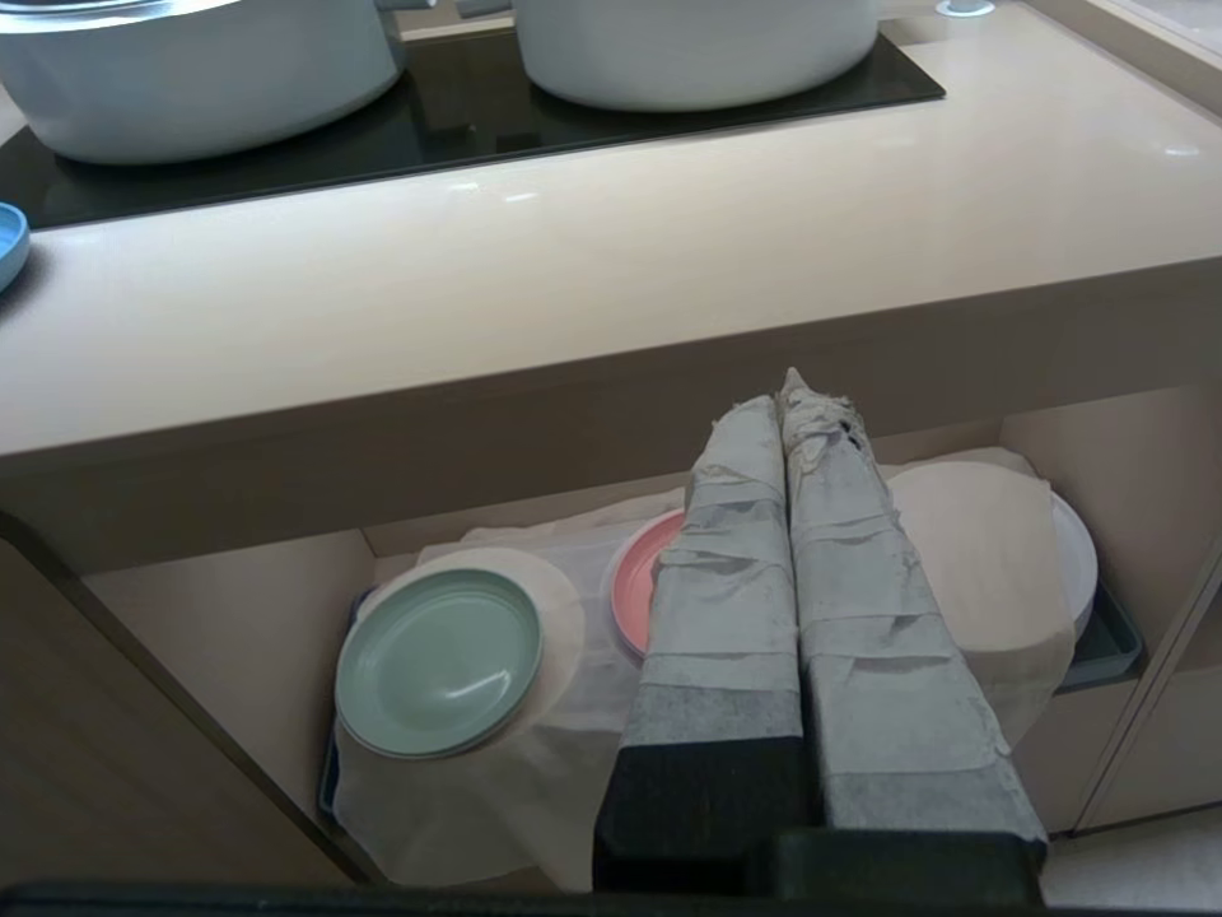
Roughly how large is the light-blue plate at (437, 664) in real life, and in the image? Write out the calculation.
Physical span ≈ 19.0 cm
Endpoints: (339, 664), (539, 664)
Apparent span = 539 - 339 = 200 px
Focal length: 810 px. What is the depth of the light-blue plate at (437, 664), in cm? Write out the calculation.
Distance = focal length × physical span / apparent span = 810 × 19.0 / 200 = 77.0 cm
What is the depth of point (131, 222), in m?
0.576
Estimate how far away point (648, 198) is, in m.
0.539
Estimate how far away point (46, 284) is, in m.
0.519
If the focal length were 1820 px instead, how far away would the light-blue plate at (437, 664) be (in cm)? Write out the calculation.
Distance = focal length × physical span / apparent span = 1820 × 19.0 / 200 = 172.9 cm
